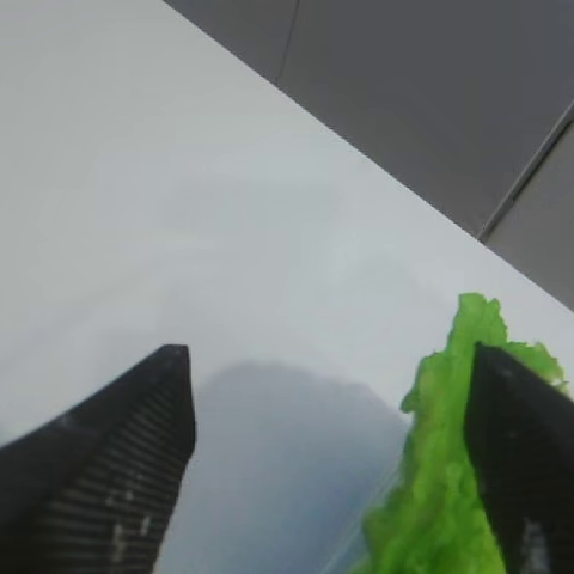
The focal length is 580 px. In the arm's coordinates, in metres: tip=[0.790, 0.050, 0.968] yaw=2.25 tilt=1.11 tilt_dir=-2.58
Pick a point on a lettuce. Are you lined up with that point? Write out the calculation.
Lettuce: pixel (445, 480)
Where the gripper would land, going straight down: (253, 560)
Gap right in the image: about 0.034 m
Gap up in the image: about -0.007 m, after correcting for the viewing angle (in raw pixels, the point is above the landing spot)
Image right, in the arm's axes = (cos(yaw), sin(yaw)) = (cos(2.25), sin(2.25)) = (-0.628, 0.778)
Image up, in the arm's axes = (-sin(yaw), cos(yaw)) = (-0.778, -0.628)
Move = gap right * image right + gap up * image up = 0.034 * (-0.628, 0.778) + (-0.007) * (-0.778, -0.628) = (-0.016, 0.031) m
New position = tip + move = (0.790, 0.050) + (-0.016, 0.031) = (0.774, 0.081) m
Length of the move = sqrt((-0.016)^2 + 0.031^2) = 0.035 m
Lined up (within 0.02 m)? 0.035 >= 0.02, so no
